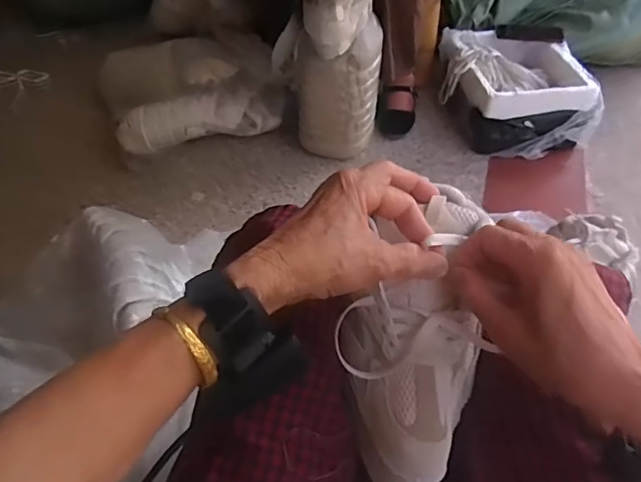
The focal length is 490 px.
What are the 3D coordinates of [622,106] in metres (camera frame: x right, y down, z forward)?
(0.853, -0.382, 1.430)

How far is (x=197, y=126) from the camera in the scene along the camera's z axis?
47.91 inches

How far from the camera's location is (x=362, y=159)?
1.227m

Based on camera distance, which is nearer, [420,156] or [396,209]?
[396,209]

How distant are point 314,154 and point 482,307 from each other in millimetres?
947

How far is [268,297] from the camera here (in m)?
0.278

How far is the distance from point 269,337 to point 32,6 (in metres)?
1.874

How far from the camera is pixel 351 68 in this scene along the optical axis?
3.400ft

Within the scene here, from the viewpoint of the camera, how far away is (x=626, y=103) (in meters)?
1.440

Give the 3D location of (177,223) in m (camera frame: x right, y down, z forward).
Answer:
(-0.321, -0.039, 1.083)

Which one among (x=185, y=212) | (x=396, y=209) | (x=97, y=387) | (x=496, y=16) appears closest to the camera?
(x=97, y=387)

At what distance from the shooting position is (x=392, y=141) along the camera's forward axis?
50.43 inches

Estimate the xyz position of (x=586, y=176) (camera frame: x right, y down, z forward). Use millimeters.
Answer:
(613, -152, 1173)

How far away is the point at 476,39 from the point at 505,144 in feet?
1.063

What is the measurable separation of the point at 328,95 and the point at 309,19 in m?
0.172

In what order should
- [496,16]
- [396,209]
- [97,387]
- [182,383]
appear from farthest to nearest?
[496,16] → [396,209] → [182,383] → [97,387]

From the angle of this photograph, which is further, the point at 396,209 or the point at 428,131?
the point at 428,131

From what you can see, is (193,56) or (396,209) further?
(193,56)

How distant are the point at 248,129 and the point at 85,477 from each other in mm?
1094

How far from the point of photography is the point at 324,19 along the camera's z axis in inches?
36.62

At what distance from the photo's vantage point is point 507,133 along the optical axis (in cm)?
117.4

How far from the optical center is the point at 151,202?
3.726ft

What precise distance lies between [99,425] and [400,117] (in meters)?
1.173
